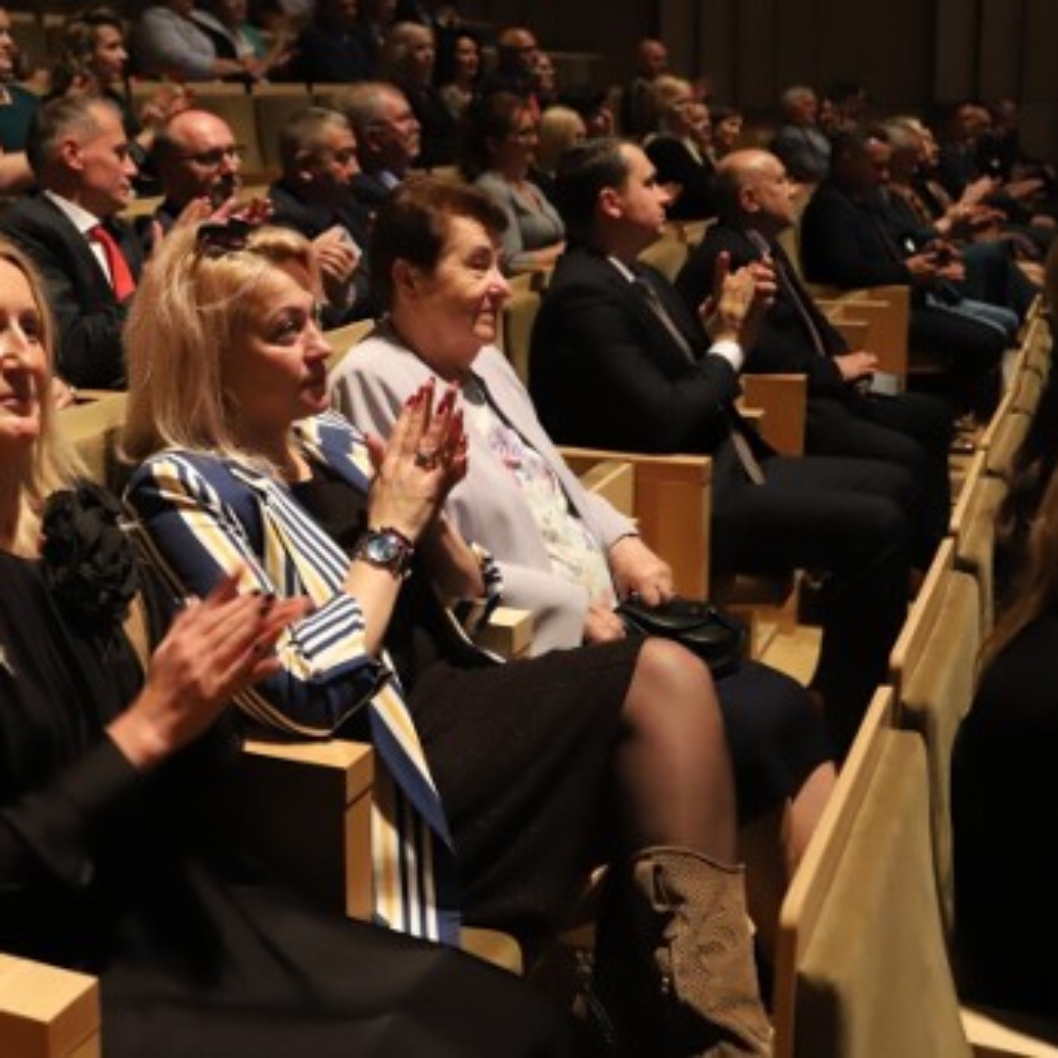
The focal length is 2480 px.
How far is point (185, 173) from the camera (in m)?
4.953
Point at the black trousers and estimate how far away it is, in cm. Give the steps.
Pixel: (838, 547)
Endpoints: (786, 458), (875, 688)
Size in pixels = √((875 - 786)² + (688 - 458)²) = 247 px
Real size ≈ 44.1 cm
Distance = focal length · real size / size in pixels = 2480 · 44.1 / 247 = 442.8 cm
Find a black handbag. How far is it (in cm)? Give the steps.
Pixel: (691, 630)
Endpoints: (617, 602), (746, 651)
Size in pixels = √((746 - 617)² + (651 - 602)²) = 138 px
Real size ≈ 19.0 cm
Distance = focal length · real size / size in pixels = 2480 · 19.0 / 138 = 341.4 cm
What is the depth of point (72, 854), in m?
2.564
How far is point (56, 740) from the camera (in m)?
2.674
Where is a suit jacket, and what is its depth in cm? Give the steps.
Pixel: (317, 648)
Endpoints: (200, 452), (458, 930)
Size in pixels = √((458 - 200)² + (930 - 452)²) = 543 px
Real size ≈ 65.1 cm
Distance = focal length · real size / size in pixels = 2480 · 65.1 / 543 = 297.3 cm
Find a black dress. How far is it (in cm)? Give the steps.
Pixel: (507, 749)
Endpoints: (323, 467), (575, 909)
Size in pixels = √((575 - 323)² + (909 - 467)²) = 509 px
Real size ≈ 63.1 cm
Distance = focal length · real size / size in pixels = 2480 · 63.1 / 509 = 307.4 cm
